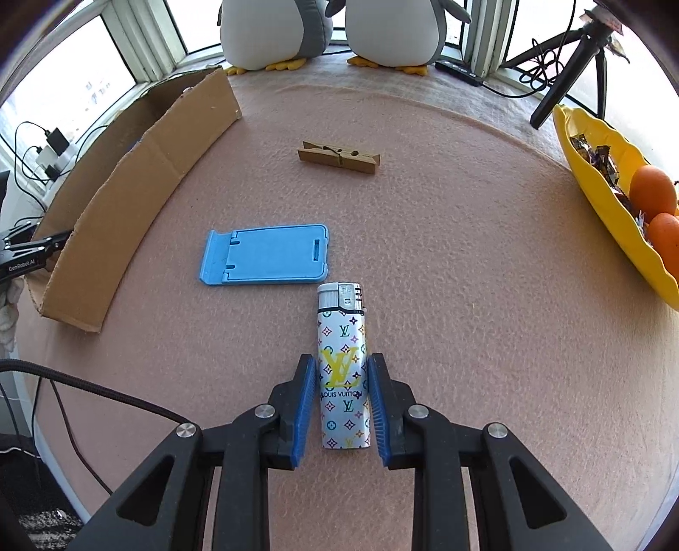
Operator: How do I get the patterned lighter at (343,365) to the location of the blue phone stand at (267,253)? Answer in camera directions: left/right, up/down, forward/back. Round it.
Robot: left: 0.04 m, up: 0.06 m, forward: 0.03 m
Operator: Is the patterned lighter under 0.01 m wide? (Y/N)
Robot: N
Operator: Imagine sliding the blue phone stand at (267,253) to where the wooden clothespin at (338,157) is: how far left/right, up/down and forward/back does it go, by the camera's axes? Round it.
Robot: right: 0.04 m, up: 0.07 m, forward: 0.01 m
